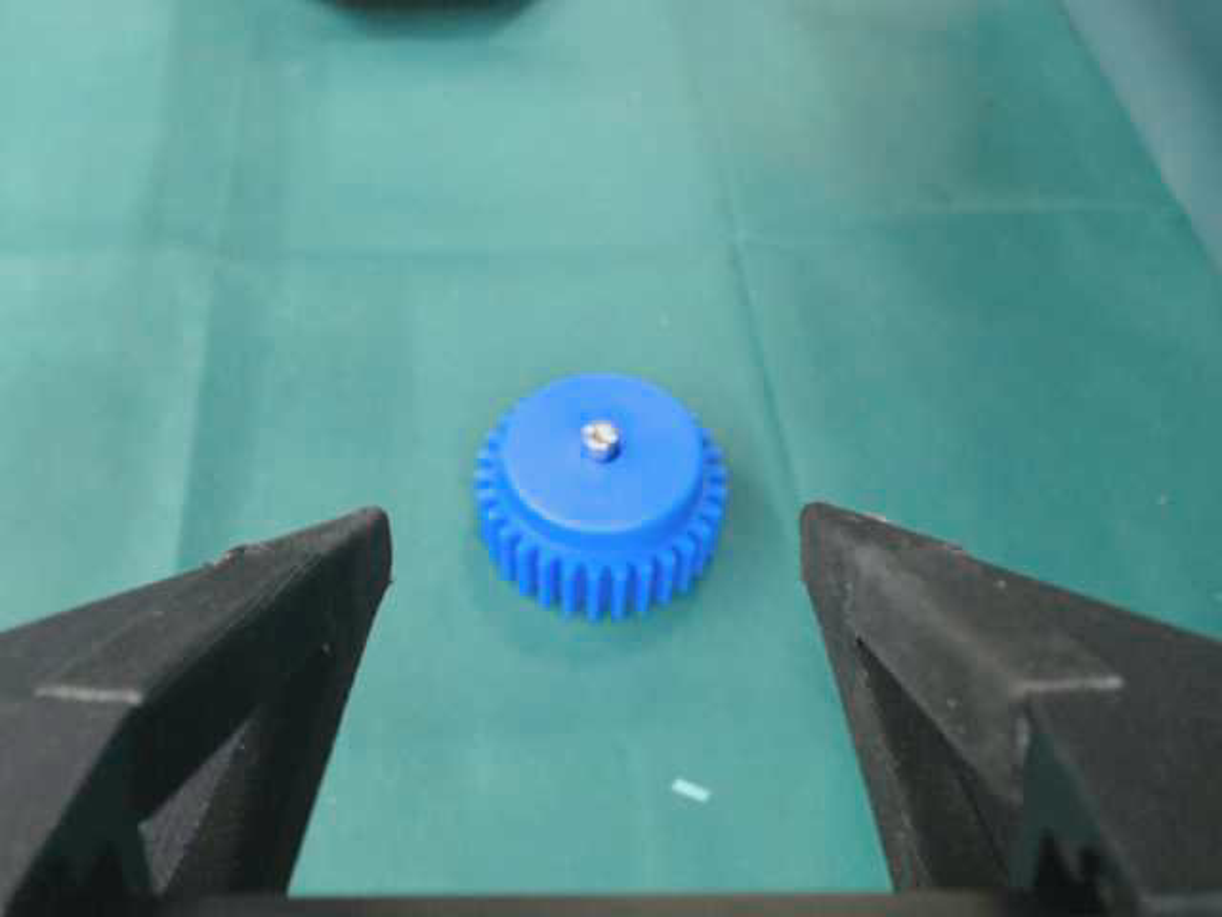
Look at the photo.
I'm wondering whether the gear located at (602, 490) is less wide than 4 cm. Yes or no?
No

Roughly how far is the scrap located at (690, 788) from the shaft located at (598, 442) in the actual scene? Reply in plain English.
The distance of the scrap located at (690, 788) from the shaft located at (598, 442) is about 12 cm.

